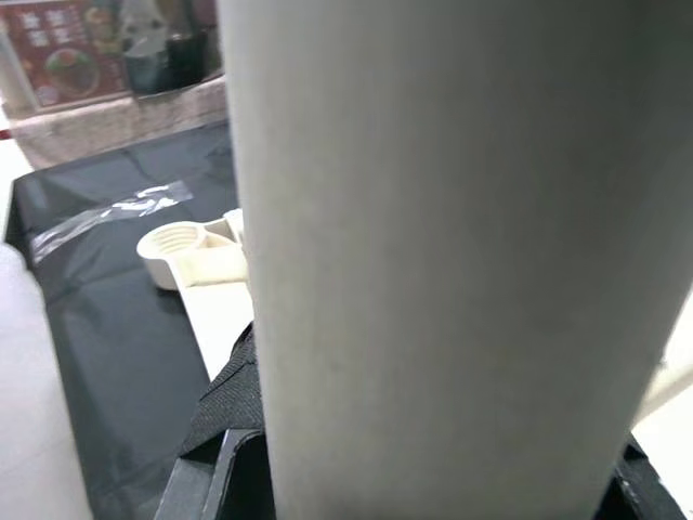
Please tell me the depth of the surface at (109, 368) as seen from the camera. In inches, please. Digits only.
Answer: 12.9
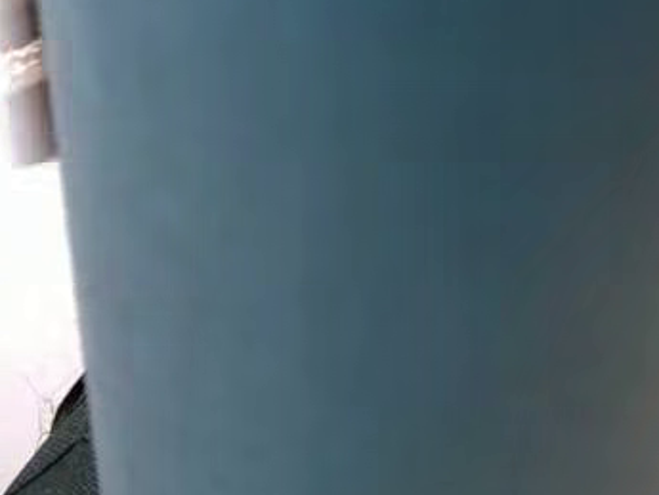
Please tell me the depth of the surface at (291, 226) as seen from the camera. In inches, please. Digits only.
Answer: 1.7
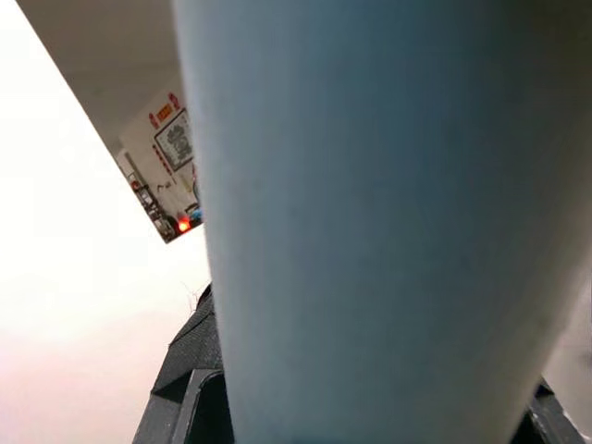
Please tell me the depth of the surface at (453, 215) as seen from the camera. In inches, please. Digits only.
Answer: 1.8
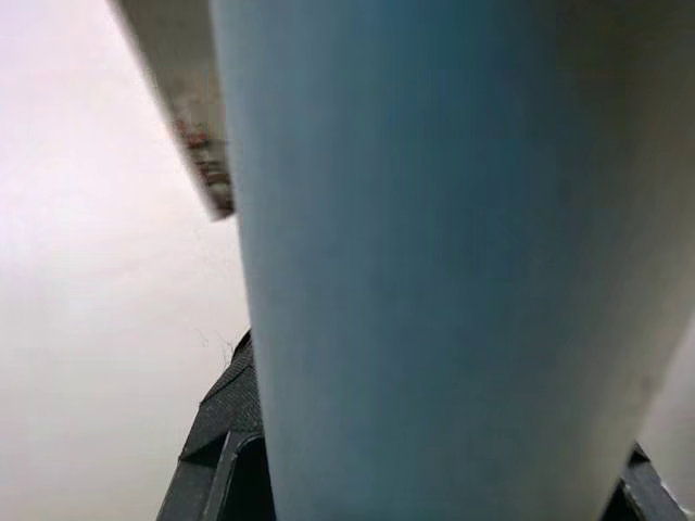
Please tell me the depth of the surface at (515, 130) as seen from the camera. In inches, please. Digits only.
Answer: 1.5
